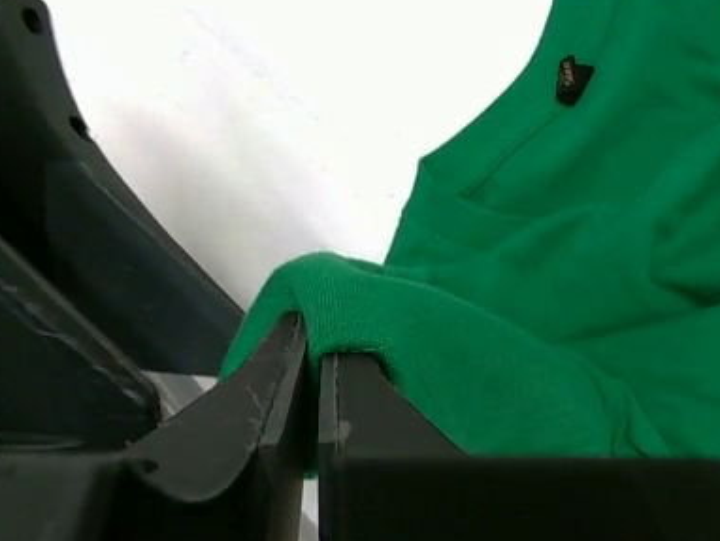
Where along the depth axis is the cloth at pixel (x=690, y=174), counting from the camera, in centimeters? Approx. 26.9 cm
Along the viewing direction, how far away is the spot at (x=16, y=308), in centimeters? Approx. 14.3 cm
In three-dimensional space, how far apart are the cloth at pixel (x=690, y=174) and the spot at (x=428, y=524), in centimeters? Approx. 26.7 cm
